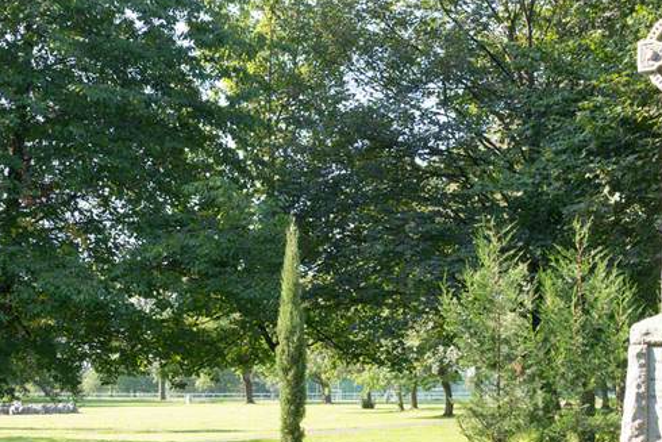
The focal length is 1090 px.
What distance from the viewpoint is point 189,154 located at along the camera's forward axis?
22.2 m

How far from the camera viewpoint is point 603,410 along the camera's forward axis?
15351 millimetres

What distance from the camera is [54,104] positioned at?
19.0 m

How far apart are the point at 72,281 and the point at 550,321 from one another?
7.82 metres

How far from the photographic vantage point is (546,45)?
24.7 m

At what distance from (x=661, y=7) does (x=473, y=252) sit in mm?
5715

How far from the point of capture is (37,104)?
60.1 feet

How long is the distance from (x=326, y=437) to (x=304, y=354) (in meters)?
26.5

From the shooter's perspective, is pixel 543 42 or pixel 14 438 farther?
pixel 14 438

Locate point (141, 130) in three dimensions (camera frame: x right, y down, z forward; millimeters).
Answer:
(-3509, -1668, 20106)

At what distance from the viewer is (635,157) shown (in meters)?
19.6

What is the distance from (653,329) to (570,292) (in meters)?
3.76

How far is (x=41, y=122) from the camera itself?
19.8 meters

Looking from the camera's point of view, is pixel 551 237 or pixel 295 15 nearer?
pixel 551 237

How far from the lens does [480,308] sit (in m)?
13.8

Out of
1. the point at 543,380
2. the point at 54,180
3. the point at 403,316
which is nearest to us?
the point at 543,380

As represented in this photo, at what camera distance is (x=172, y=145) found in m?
20.7

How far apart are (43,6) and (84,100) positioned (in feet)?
5.78

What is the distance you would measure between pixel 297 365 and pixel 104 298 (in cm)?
501

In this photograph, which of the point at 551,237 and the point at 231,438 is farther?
the point at 231,438

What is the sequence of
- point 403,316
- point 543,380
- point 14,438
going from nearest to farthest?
1. point 543,380
2. point 403,316
3. point 14,438

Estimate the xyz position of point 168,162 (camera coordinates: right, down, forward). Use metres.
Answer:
(-3.16, -1.12, 21.11)

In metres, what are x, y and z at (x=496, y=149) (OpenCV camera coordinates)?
(3.69, -1.59, 24.26)
